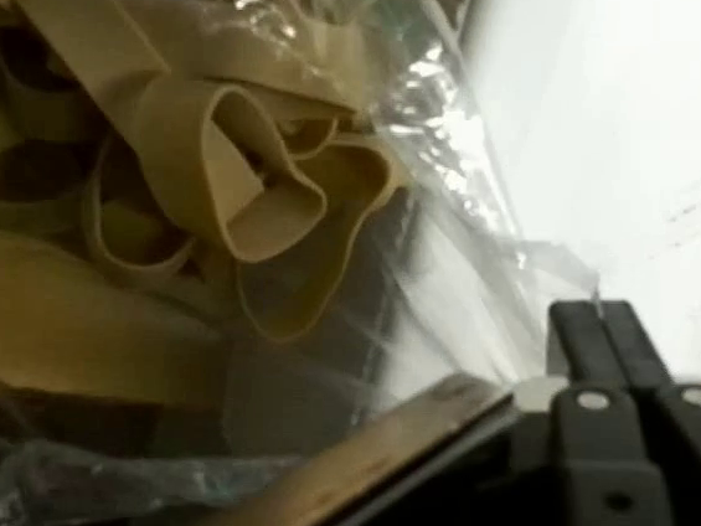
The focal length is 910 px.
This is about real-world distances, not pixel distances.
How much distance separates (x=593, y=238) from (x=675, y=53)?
0.178ft

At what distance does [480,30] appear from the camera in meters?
0.200

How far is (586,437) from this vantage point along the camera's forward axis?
0.110 metres

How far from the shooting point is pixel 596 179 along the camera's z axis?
233 millimetres

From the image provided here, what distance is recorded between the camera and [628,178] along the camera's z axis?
236 millimetres

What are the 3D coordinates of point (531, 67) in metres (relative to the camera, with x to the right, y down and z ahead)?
(0.042, -0.045, 0.207)

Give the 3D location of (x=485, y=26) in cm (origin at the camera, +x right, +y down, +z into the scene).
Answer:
(3.0, -5.2, 19.9)

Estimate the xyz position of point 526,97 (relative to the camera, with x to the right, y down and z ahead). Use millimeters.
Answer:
(41, -39, 211)

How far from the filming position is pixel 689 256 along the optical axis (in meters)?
0.259

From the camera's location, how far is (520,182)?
8.86 inches

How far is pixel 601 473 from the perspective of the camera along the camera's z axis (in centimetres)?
10.0

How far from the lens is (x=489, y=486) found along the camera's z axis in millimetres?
116

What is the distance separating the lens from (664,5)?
209 millimetres

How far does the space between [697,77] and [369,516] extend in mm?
168
